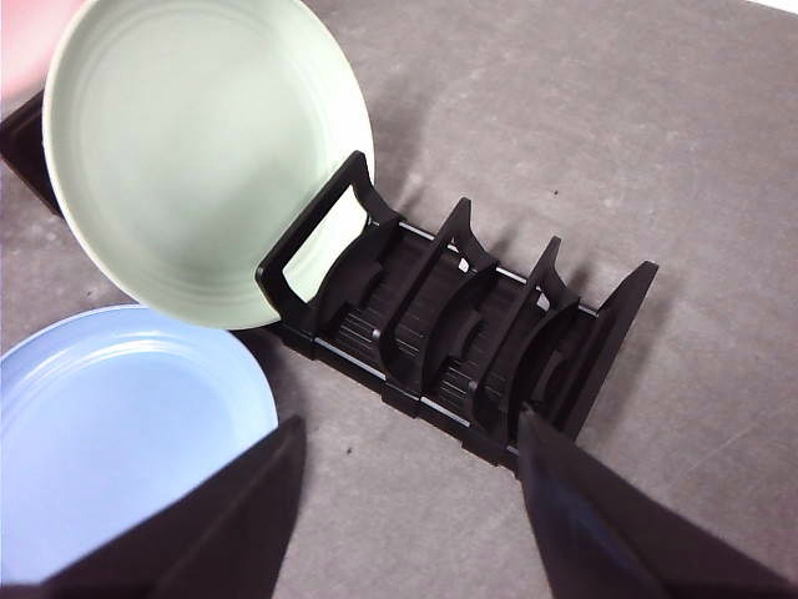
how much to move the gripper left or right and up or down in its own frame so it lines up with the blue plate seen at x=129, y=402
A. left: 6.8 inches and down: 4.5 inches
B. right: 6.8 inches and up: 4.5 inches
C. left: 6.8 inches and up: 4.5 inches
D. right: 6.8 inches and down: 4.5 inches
A
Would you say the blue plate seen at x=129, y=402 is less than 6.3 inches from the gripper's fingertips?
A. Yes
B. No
B
